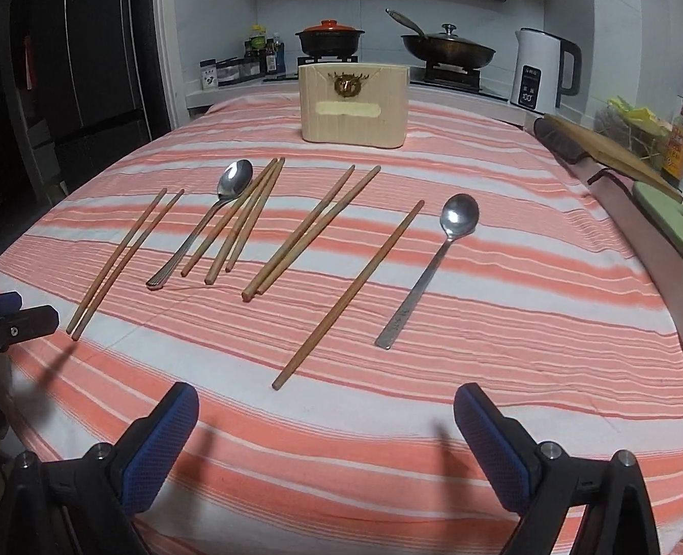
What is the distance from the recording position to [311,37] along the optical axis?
84.1 centimetres

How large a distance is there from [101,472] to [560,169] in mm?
624

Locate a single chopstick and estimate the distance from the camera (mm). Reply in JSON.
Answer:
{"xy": [347, 296], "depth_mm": 203}

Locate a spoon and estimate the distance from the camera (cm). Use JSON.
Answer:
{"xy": [433, 266], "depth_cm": 22.9}

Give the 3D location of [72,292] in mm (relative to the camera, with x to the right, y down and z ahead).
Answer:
(-241, 10, 205)

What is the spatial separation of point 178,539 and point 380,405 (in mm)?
115

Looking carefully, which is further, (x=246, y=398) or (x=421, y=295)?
(x=421, y=295)

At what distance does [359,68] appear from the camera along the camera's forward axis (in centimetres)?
36.6

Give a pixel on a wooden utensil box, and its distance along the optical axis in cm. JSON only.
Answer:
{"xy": [354, 105], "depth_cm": 40.7}

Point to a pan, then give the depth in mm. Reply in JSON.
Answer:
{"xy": [448, 52], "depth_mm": 736}

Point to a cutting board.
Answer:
[606, 149]

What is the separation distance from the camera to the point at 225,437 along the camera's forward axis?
0.125m

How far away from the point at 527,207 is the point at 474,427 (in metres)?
0.305

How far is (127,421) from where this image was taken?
0.407 feet

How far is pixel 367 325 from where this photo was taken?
7.32 inches

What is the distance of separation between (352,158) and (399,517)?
1.286 ft

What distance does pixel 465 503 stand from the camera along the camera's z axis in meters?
0.100

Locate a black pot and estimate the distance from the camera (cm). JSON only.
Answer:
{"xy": [330, 39], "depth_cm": 83.8}

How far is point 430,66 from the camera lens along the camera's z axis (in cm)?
84.8

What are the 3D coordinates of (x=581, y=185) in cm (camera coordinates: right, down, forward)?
(37.9, -14.9, 37.0)

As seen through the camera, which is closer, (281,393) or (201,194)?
(281,393)

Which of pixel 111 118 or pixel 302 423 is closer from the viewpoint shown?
pixel 302 423

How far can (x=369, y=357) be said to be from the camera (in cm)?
16.8
